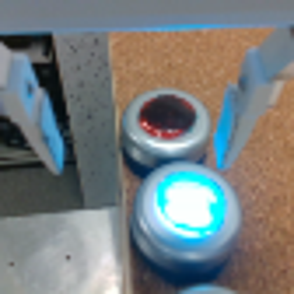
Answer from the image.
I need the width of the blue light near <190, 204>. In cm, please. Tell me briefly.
Maybe 3.8cm.
